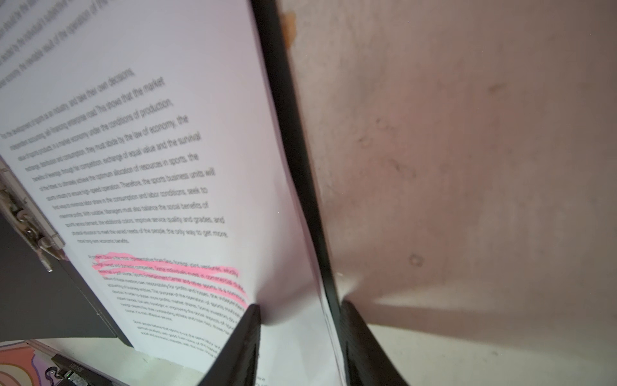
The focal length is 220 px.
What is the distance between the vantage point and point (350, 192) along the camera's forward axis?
72 millimetres

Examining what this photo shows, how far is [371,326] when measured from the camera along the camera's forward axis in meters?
0.096

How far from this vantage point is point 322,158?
0.070 meters

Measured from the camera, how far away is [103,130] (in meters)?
0.095

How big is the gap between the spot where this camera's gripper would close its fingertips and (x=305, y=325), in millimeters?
17

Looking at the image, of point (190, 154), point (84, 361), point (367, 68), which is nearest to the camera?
point (367, 68)

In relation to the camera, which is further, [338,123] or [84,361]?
[84,361]

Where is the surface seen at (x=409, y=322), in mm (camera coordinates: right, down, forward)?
(45, 49, 87)

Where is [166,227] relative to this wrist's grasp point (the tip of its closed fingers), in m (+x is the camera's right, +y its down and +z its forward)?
(-0.064, -0.034, 0.013)

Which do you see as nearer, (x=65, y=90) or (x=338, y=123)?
(x=338, y=123)

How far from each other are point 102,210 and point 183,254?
0.192ft

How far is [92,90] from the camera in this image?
0.087m

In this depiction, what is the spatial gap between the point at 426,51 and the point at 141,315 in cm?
23.5

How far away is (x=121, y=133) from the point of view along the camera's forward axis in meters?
0.091

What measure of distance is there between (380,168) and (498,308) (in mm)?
60

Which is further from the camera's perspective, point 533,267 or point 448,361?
point 448,361

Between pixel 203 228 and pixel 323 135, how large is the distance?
0.067 m

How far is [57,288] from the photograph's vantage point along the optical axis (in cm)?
22.1

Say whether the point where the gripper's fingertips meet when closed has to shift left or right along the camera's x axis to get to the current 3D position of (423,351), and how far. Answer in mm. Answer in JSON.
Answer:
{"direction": "right", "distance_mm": 54}

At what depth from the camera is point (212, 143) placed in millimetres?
77

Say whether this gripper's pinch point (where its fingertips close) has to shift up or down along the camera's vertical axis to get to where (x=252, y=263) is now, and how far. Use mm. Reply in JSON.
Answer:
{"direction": "up", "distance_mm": 20}

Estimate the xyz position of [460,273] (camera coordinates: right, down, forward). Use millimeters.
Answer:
(53, 25, 71)

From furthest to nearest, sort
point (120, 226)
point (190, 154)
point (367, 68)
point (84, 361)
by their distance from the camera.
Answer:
point (84, 361), point (120, 226), point (190, 154), point (367, 68)

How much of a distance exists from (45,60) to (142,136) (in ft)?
0.173

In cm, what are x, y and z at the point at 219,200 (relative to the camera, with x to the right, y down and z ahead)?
(-3.2, 0.3, 8.7)

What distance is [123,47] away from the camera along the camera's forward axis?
0.241 ft

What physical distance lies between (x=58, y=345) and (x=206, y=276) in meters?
0.524
